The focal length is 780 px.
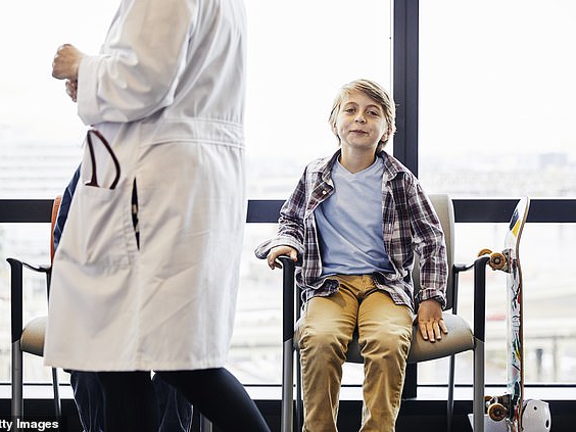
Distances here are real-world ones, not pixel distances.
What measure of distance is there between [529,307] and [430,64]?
0.91 m

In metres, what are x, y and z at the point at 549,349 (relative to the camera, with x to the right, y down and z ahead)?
(0.91, 0.47, 2.73)

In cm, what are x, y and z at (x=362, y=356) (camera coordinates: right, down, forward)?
(20, 37, 208)

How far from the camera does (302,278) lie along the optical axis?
7.54 ft

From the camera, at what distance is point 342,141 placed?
238 centimetres

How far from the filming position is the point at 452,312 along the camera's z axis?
8.11 ft

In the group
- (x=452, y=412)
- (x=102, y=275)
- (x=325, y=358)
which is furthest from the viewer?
(x=452, y=412)

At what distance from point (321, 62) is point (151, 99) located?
1275 millimetres

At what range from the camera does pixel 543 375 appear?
274 centimetres

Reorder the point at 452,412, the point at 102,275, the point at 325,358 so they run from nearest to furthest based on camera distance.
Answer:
the point at 102,275, the point at 325,358, the point at 452,412

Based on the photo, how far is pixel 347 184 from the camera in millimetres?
2369

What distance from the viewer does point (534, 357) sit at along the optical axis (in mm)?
2734

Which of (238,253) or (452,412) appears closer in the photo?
(238,253)

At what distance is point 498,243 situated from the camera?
2676mm

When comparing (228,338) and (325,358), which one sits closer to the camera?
(228,338)

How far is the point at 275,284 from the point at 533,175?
3.18 feet

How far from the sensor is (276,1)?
2693mm

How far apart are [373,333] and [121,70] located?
98cm

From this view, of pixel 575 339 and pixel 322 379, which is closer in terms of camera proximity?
pixel 322 379

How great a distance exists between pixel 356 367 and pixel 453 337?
0.75m

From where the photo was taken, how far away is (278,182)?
2.72 m

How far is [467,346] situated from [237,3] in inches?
42.5

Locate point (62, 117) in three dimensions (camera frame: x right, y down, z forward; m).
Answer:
(-0.78, -0.34, 2.71)
